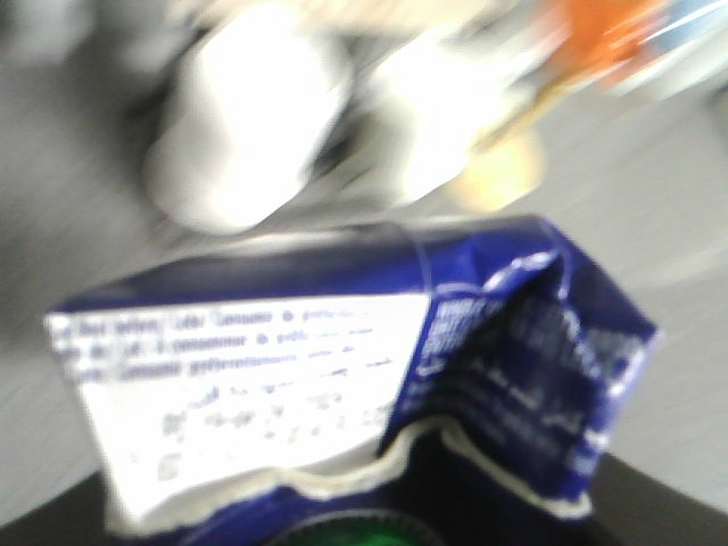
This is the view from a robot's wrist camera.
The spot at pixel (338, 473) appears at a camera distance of 69mm.
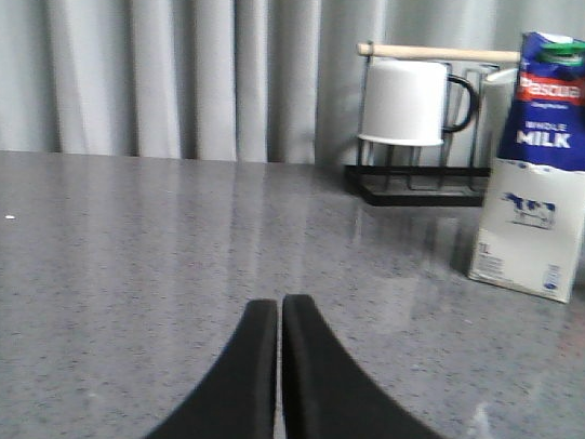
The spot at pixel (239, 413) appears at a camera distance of 73mm.
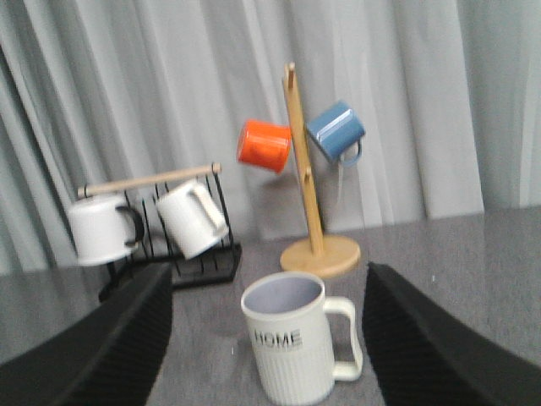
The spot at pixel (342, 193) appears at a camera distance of 777mm.
